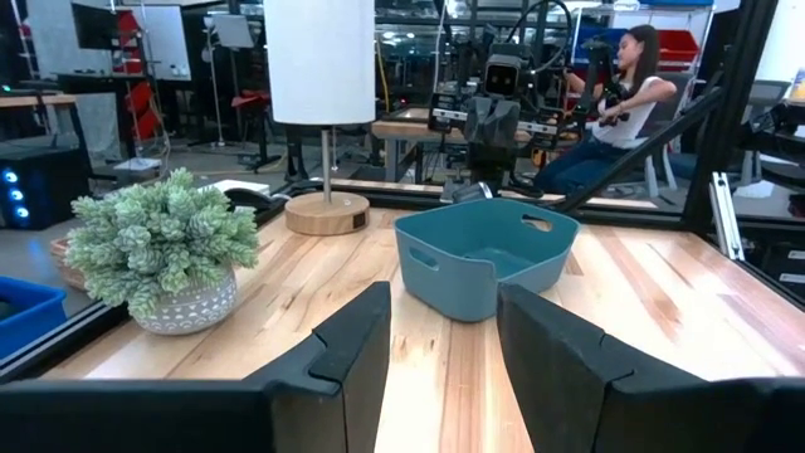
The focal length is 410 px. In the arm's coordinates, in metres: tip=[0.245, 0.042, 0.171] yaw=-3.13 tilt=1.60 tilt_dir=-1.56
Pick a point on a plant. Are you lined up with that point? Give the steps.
Plant: pixel (160, 239)
Spot straight below the gripper: below the image
Offset right in the image ≈ -0.209 m
Offset up in the image ≈ 0.208 m
Image right, in the arm's axes = (cos(yaw), sin(yaw)) = (cos(-3.13), sin(-3.13)) = (-1.000, -0.012)
Image up, in the arm's axes = (-sin(yaw), cos(yaw)) = (0.012, -1.000)
Move = offset right × image right + offset up × image up = -0.209 × (-1.000, -0.012) + 0.208 × (0.012, -1.000) = (0.211, -0.205) m
Target = tip + move = (0.245, 0.042) + (0.211, -0.205) = (0.456, -0.163) m
Length of the move = √(0.211² + (-0.205)²) = 0.294 m
Lined up (within 0.02 m)? 0.294 ≥ 0.02, so no
